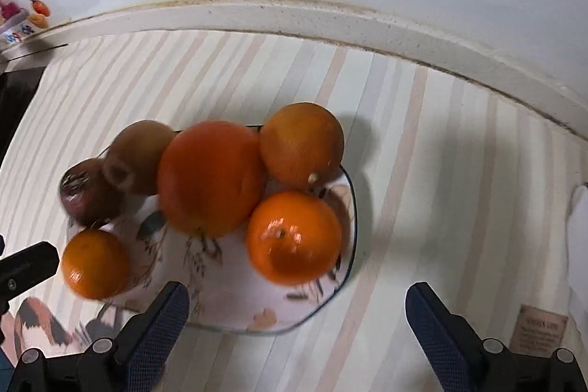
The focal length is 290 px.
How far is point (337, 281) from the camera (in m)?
0.19
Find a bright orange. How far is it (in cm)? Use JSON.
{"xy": [294, 237], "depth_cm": 16.7}
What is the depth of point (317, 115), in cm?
16.5
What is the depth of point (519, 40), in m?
0.17
